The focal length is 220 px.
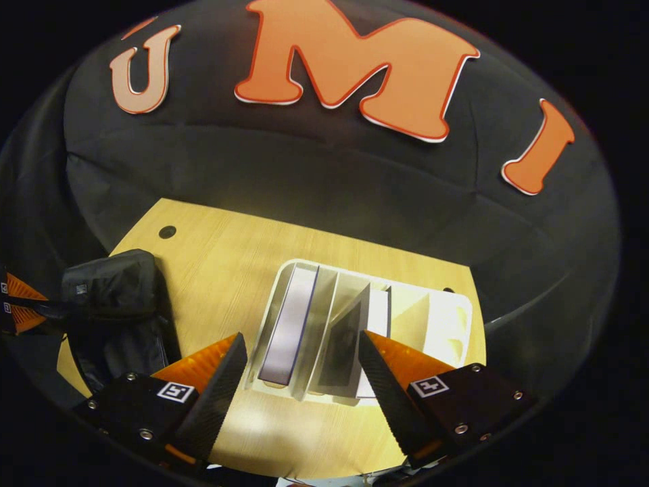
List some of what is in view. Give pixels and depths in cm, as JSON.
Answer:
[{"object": "schoolbag", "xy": [115, 291], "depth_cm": 28.0}, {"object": "bookshelf", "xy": [449, 318], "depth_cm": 30.2}]

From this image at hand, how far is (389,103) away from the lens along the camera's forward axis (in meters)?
0.252

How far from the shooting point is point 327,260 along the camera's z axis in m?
0.551

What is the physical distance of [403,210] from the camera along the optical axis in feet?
1.525

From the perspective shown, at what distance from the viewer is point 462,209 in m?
0.410

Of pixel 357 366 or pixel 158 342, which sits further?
pixel 158 342

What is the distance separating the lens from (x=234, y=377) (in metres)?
0.101

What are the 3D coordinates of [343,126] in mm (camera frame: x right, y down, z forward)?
(38, -220, 312)

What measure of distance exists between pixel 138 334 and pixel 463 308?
60.1cm

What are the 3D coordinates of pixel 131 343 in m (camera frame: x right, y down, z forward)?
(-0.360, 0.219, 0.243)

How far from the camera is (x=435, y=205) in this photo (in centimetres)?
42.5

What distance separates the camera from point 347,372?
200 mm

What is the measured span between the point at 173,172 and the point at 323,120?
44.7 centimetres

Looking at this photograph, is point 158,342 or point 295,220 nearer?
point 158,342

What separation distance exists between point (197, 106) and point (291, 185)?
11.63 inches

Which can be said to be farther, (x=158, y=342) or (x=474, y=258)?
(x=474, y=258)

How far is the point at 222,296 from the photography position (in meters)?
0.424

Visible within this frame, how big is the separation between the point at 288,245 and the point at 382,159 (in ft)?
1.122
